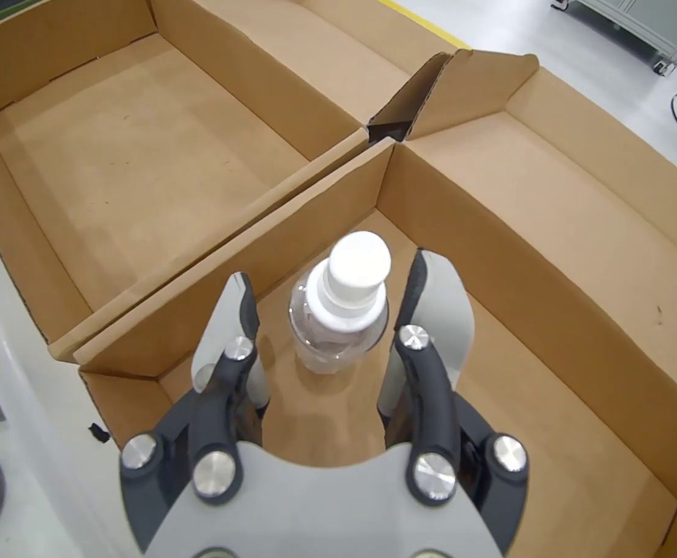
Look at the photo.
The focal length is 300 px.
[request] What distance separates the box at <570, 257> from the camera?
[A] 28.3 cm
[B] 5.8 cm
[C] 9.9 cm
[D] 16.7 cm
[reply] D
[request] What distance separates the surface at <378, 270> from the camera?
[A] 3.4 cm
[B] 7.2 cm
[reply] B
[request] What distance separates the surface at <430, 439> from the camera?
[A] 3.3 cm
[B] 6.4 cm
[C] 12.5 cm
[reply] B
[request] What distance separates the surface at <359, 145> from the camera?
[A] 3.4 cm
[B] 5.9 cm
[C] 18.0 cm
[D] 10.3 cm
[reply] C
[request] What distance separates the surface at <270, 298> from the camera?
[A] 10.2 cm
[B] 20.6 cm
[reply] B
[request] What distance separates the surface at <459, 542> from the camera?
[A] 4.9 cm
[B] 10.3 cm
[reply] A
